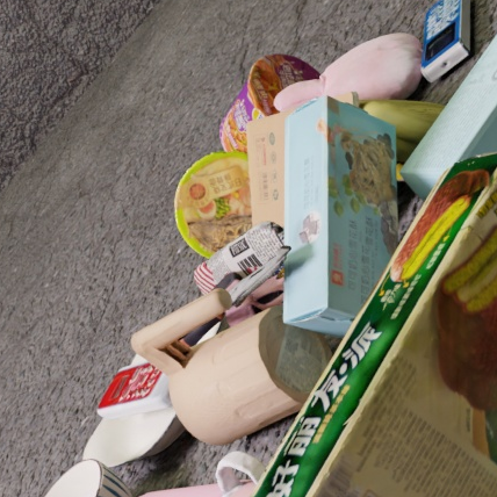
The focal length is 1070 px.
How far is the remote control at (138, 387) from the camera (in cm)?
97.2
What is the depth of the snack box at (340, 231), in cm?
79.8
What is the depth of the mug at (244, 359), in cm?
81.2
